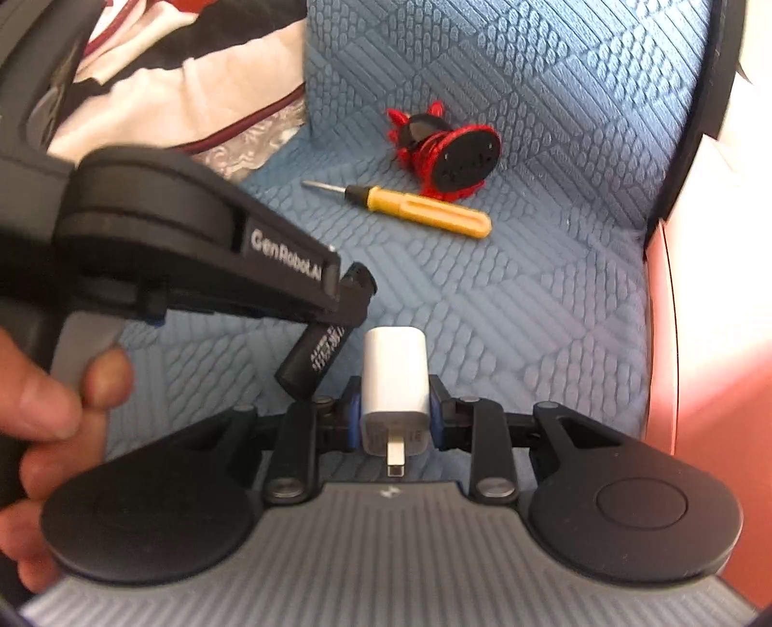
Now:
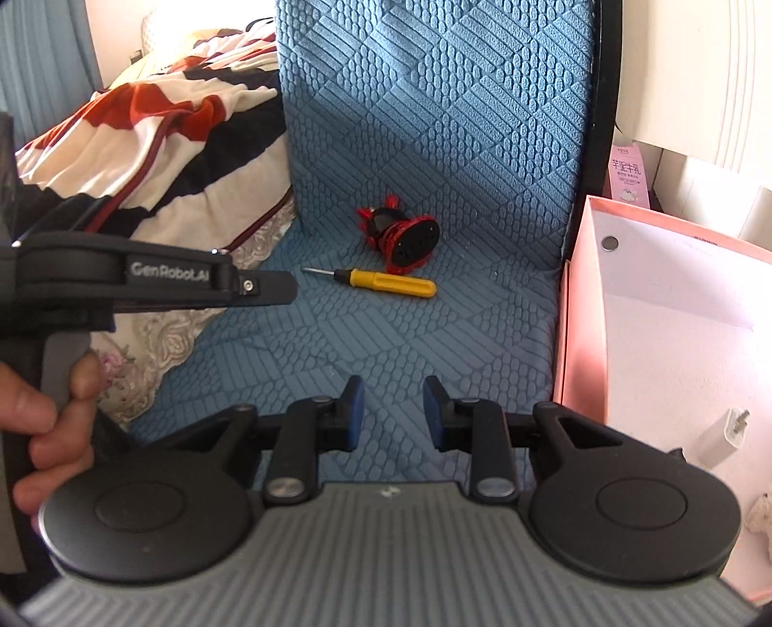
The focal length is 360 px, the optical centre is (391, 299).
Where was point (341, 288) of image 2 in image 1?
[353, 212]
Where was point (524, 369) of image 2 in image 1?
[613, 362]
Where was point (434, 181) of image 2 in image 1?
[499, 88]
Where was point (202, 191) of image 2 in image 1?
[179, 67]
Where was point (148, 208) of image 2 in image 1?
[101, 80]
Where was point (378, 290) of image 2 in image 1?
[406, 219]
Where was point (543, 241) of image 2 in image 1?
[633, 191]
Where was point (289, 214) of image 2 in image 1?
[296, 118]
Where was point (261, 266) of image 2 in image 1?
[250, 178]
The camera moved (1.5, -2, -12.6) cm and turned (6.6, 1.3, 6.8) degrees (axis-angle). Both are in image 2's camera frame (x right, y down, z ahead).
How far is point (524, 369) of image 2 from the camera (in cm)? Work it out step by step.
Match in image 1: (613, 362)
Lens distortion: too large to triangulate
Estimated depth ≈ 31.4 cm
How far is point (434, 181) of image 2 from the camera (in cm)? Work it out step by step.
Match in image 1: (499, 88)
Lens distortion: too large to triangulate
Estimated depth ≈ 40.7 cm
